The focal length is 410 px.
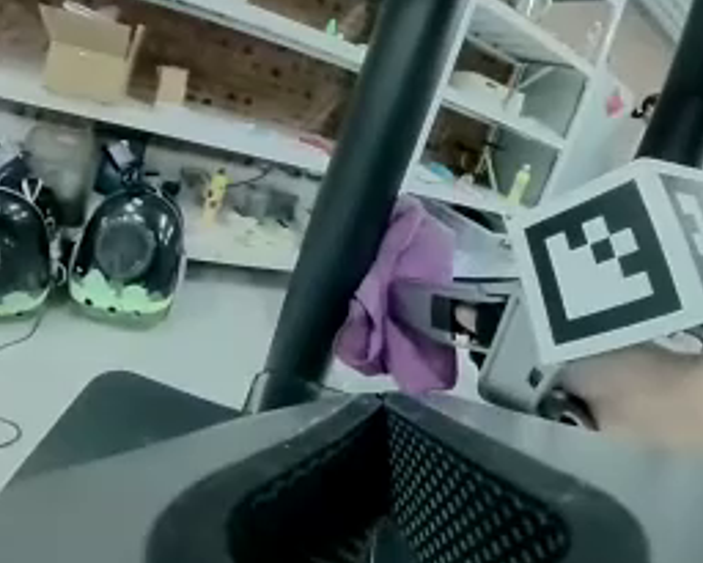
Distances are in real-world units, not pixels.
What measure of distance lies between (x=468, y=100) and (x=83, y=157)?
152.3cm

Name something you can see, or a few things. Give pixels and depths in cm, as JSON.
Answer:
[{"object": "pole", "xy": [385, 122], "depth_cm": 23.0}, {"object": "cloth", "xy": [416, 350], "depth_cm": 26.7}]

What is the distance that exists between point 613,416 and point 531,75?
8.824ft

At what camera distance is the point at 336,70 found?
196.5 centimetres

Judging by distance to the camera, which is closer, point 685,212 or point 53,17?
point 685,212

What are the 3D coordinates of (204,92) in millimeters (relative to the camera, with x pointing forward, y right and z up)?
(1778, -712, 878)

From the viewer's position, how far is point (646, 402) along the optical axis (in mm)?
152

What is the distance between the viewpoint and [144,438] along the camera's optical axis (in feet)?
0.86

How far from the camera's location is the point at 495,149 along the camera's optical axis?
2.50 m

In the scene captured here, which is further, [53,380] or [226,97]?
[226,97]

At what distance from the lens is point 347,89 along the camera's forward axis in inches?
80.49

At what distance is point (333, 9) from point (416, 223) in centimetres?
199.9

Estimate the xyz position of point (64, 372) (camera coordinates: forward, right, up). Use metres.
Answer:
(0.996, -0.751, -0.263)

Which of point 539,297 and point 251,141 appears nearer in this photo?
point 539,297

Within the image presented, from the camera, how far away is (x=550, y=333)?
0.512 feet

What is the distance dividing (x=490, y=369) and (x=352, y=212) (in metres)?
0.13

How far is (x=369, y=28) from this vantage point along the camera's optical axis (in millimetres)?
1907

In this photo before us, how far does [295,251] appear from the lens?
1.73 m
